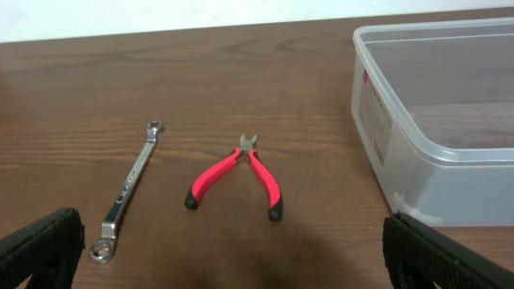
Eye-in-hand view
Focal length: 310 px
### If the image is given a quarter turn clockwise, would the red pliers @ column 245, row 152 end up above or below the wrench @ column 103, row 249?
below

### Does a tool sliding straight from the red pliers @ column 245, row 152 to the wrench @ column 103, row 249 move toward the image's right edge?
no

